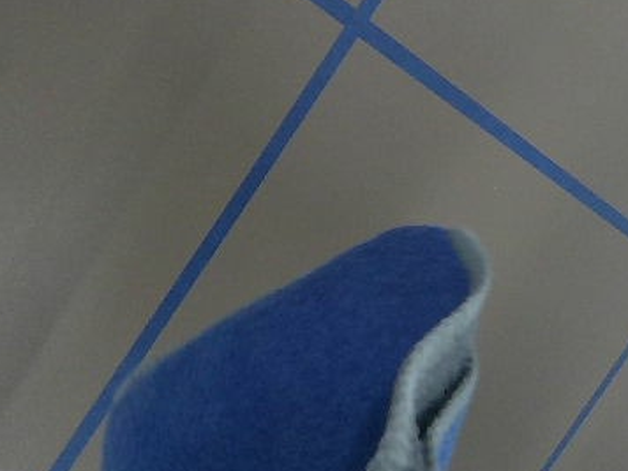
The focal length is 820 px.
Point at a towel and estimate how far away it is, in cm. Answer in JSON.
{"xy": [286, 443], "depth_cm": 12.5}
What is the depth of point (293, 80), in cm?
40.4
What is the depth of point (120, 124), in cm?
36.6
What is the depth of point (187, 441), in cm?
13.4
